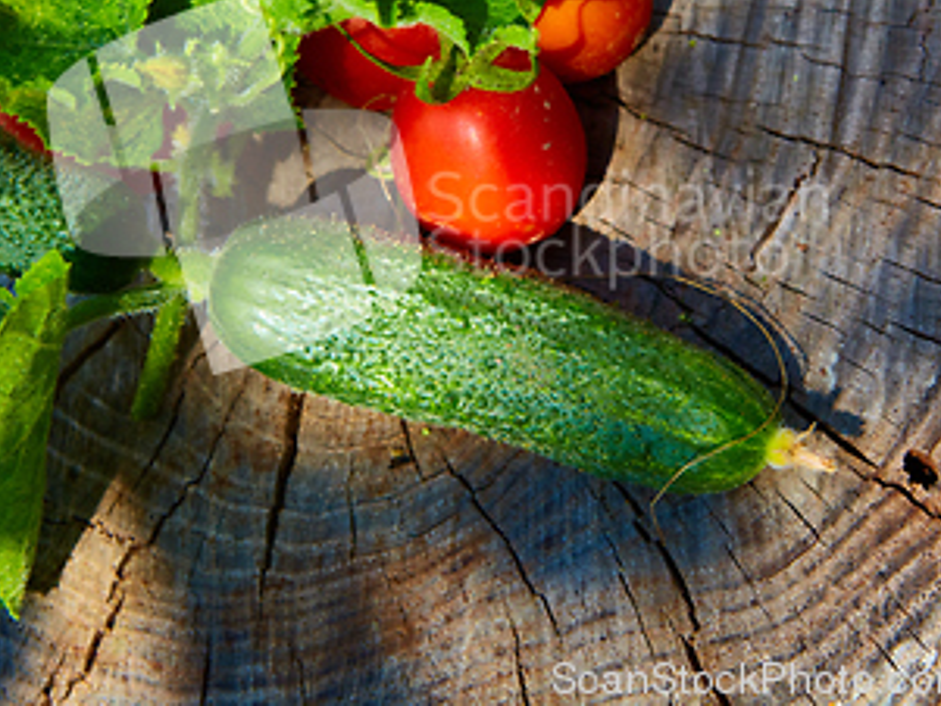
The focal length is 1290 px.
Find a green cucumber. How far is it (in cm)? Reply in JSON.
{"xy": [489, 357], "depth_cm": 22.6}
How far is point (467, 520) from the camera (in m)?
0.240
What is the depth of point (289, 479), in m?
0.253
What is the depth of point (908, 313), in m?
0.228
